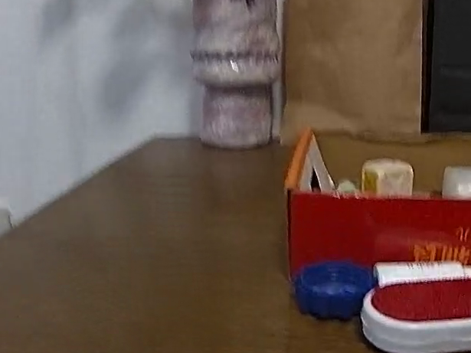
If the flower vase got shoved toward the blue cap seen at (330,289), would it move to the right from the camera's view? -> Yes.
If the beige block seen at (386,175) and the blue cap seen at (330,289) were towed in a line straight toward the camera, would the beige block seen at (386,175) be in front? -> No.
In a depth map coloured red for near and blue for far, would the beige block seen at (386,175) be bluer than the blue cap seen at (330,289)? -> Yes.
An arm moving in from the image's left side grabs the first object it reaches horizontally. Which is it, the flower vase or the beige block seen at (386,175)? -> The flower vase.
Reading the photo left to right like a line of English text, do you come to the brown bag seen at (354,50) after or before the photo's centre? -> After.
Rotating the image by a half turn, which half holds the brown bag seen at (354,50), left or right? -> Left.
